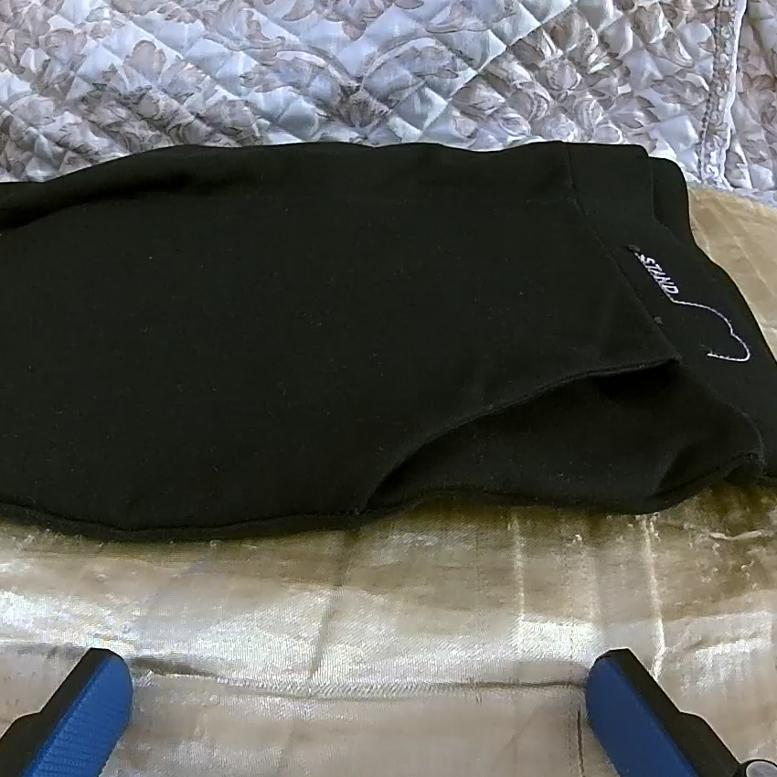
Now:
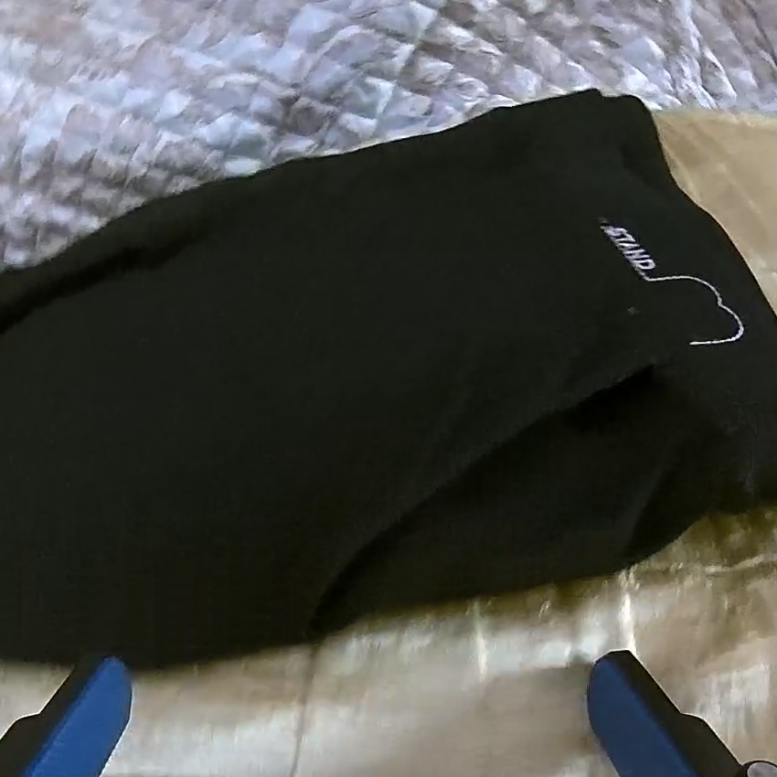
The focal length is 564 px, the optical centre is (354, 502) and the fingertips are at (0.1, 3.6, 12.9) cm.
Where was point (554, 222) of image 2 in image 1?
[589, 239]
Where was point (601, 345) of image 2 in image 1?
[628, 338]
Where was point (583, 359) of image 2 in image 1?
[611, 345]
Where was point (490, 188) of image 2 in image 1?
[535, 202]
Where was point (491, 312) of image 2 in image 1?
[533, 294]
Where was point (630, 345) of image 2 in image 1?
[655, 344]
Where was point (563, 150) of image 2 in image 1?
[601, 187]
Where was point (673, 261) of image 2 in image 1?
[694, 293]
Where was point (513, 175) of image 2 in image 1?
[551, 196]
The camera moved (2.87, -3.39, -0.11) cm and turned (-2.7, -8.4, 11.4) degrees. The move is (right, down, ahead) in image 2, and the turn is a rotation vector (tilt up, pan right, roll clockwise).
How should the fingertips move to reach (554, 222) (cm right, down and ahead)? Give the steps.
In image 1: (589, 239)
Lens distortion: too large to triangulate
Depth by eye ≈ 18.2 cm
Right of the camera ≈ 7.5 cm
Down from the camera ≈ -10.4 cm
Offset = (right, down, depth) − fingertips = (7.5, -10.4, 18.2) − (0.1, 3.6, 12.9) = (7.4, -14.0, 5.3) cm
Between the fingers? no
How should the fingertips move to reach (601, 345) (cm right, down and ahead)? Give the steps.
In image 1: (628, 338)
Lens distortion: too large to triangulate
Depth by eye ≈ 14.3 cm
Right of the camera ≈ 6.9 cm
Down from the camera ≈ -4.4 cm
Offset = (right, down, depth) − fingertips = (6.9, -4.4, 14.3) − (0.1, 3.6, 12.9) = (6.8, -8.0, 1.4) cm
Between the fingers? no
